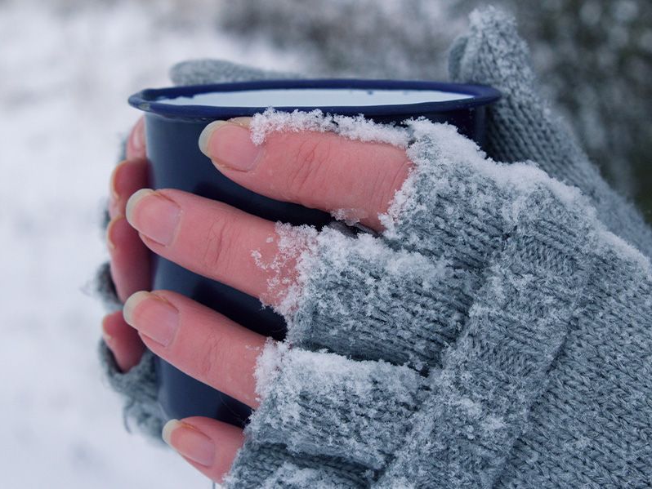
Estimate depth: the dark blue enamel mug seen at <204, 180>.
about 23.6 cm

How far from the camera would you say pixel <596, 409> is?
about 23.1 cm

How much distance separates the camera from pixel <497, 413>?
about 22.5 cm

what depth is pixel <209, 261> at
about 23.6 cm

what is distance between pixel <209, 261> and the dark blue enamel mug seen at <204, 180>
about 1.9 cm

